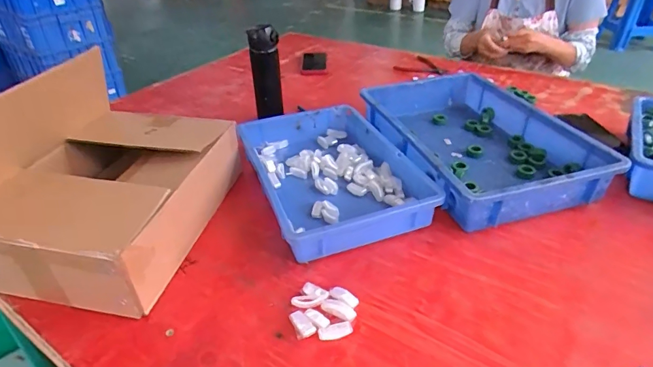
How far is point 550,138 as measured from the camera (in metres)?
0.777

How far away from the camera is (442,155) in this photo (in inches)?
32.36

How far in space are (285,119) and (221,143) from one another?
19.3cm

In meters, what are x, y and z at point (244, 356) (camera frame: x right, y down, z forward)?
(-0.094, 0.200, 0.484)

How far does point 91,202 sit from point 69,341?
0.181 metres

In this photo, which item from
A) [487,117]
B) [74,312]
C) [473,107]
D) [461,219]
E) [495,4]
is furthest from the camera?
[495,4]

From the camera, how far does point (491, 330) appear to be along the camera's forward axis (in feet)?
1.662

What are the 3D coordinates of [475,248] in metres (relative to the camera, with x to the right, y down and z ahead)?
(0.219, 0.096, 0.619)

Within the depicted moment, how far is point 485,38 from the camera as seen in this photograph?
127.1 centimetres

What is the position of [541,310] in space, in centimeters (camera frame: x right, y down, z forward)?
(26.9, 15.9, 52.7)

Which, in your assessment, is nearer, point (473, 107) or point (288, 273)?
point (288, 273)

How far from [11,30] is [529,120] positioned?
248.6 cm

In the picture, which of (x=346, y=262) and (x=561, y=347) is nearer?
(x=561, y=347)

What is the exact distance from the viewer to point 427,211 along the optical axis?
1.991ft

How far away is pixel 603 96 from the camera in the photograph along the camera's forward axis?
102.7cm

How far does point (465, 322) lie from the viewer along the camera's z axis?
51.4 cm

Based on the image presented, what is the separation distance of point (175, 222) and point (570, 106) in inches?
36.98

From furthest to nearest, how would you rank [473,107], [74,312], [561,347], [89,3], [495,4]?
[89,3] > [495,4] > [473,107] > [74,312] > [561,347]

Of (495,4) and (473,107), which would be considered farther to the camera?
(495,4)

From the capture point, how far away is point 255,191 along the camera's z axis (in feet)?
2.467

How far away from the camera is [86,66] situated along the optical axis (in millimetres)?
634

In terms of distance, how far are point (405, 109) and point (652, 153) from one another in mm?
476

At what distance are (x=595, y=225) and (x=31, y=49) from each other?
2.643 metres
